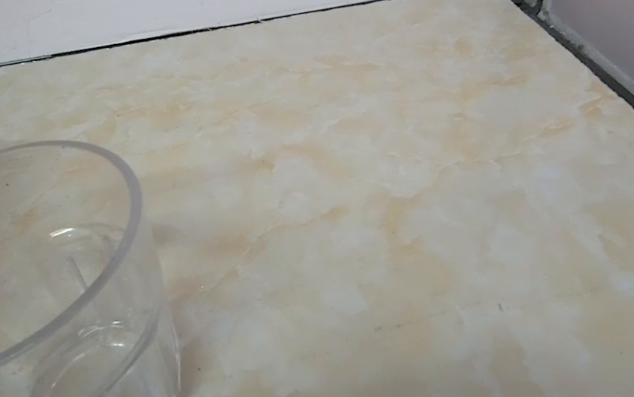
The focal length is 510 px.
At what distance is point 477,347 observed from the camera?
0.206m

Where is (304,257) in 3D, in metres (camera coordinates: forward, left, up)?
(0.245, 0.005, -0.025)

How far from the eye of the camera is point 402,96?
1.077 ft

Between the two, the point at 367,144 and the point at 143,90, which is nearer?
the point at 367,144

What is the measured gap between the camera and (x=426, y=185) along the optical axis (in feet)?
0.886

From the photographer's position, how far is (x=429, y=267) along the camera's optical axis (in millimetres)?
234

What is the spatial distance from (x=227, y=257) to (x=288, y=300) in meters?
0.039

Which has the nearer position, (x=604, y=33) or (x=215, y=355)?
(x=215, y=355)

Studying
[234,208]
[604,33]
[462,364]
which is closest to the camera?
[462,364]

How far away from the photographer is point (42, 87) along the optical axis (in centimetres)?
37.7

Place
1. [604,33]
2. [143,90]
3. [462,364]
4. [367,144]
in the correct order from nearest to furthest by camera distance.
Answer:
[462,364] → [367,144] → [143,90] → [604,33]

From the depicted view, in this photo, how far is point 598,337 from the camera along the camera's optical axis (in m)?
0.204

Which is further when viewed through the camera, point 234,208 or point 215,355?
point 234,208

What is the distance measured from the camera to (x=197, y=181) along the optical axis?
0.290m

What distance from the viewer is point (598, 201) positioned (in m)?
0.251

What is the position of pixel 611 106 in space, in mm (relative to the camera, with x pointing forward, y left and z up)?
(301, -180, 53)

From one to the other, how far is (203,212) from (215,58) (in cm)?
15.6

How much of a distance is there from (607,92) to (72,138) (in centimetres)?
34.0

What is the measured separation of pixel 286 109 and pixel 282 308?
143mm

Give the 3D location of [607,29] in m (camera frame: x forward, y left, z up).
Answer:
(0.405, -0.240, 0.132)

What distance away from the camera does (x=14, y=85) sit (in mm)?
383

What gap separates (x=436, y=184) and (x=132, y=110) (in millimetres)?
207

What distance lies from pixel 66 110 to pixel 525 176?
298mm
